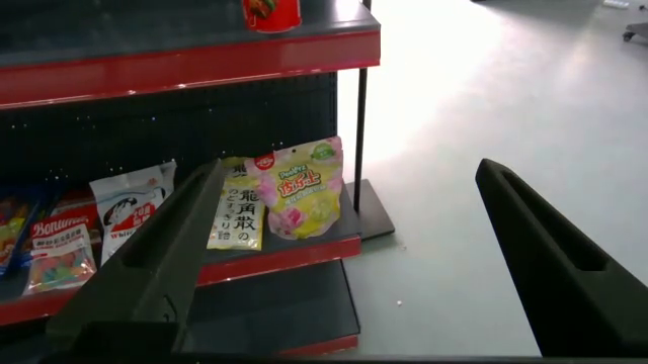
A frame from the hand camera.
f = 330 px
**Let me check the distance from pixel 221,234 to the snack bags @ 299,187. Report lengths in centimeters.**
about 19.3 centimeters

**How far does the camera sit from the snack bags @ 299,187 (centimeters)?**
about 61.1 centimeters

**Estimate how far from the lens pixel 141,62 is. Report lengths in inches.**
about 13.4 inches

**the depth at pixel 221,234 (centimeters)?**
about 66.5 centimeters

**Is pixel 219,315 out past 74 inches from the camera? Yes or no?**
no

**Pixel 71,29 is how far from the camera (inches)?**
about 15.6 inches

